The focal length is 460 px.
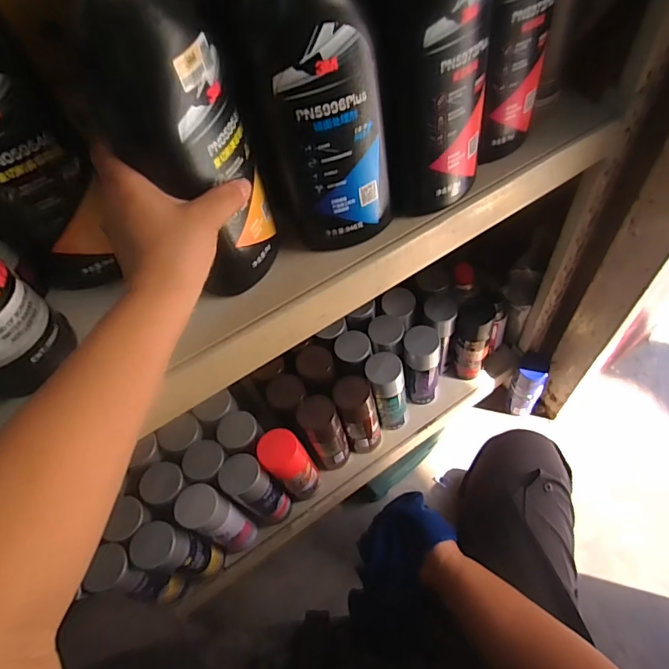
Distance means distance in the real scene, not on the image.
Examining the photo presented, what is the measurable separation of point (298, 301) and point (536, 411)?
0.810 meters

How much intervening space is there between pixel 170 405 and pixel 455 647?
36.6cm

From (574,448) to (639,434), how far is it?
13.6 centimetres

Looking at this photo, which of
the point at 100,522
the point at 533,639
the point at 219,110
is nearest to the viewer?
the point at 100,522

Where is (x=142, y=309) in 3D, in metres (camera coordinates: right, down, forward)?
(-0.115, -0.014, 0.302)

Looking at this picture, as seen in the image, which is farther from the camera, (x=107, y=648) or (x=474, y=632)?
(x=107, y=648)

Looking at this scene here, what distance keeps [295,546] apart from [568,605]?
693 mm

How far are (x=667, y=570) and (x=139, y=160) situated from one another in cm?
111.7

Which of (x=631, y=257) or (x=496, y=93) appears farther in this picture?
(x=631, y=257)

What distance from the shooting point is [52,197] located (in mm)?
388

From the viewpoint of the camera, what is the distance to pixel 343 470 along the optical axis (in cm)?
85.5

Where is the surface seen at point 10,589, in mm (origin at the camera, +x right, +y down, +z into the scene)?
(-146, 118, 224)

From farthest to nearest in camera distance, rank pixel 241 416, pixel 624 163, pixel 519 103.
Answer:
1. pixel 241 416
2. pixel 624 163
3. pixel 519 103

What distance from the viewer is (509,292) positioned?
32.46 inches

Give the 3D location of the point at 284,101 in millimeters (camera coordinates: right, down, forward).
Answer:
(-30, -156, 331)

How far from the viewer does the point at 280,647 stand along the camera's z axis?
54.0 cm

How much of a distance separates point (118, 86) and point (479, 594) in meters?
0.523

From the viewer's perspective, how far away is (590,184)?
0.575 metres

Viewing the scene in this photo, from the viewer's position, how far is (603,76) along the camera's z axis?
1.594 ft

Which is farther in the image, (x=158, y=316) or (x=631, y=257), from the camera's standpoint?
(x=631, y=257)

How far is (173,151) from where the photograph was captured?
1.056ft

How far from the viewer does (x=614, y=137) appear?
51.6 cm

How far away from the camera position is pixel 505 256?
799 mm
